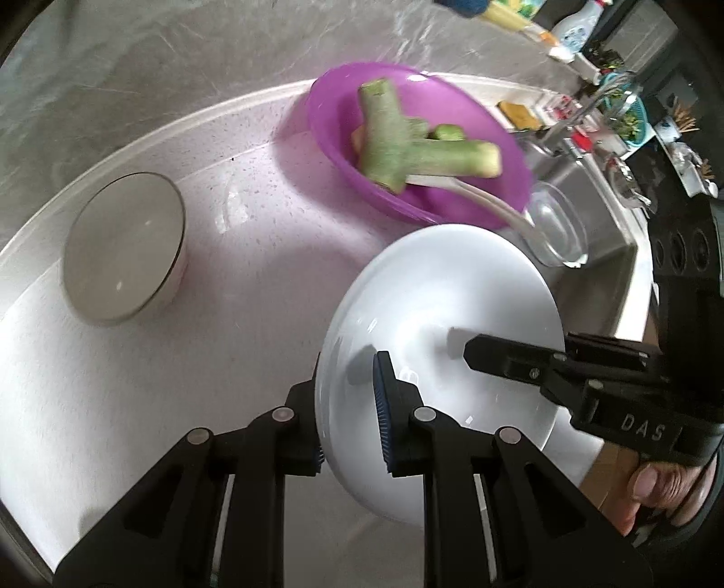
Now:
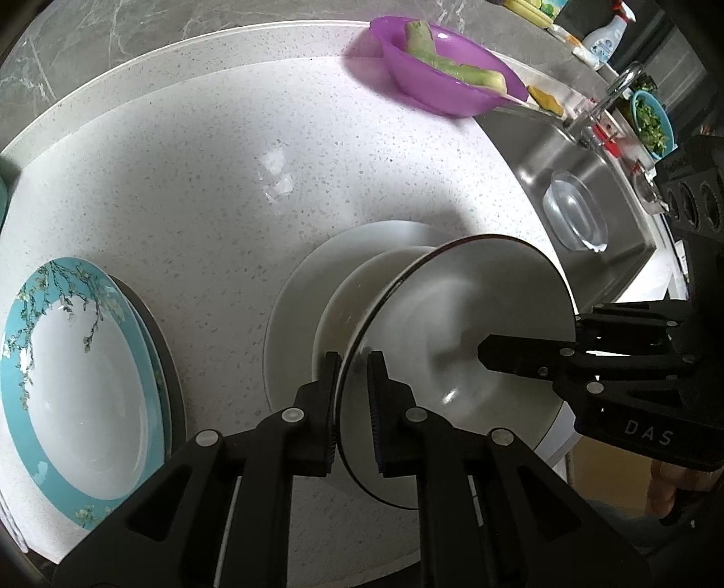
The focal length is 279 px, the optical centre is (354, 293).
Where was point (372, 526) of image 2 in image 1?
out of view
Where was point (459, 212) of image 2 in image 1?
hidden
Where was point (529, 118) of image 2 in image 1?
hidden
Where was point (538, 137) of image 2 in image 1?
hidden
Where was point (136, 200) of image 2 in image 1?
hidden
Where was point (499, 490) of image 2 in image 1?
on the gripper
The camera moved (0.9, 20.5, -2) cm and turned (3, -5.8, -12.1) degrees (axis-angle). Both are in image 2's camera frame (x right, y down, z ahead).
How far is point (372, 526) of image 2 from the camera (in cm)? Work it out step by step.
Same point in image 1: out of view, so can't triangulate
Depth by eye: about 14.6 cm
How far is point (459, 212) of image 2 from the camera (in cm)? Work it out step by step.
Same point in image 1: hidden, so can't triangulate
Depth by eye: about 23.4 cm
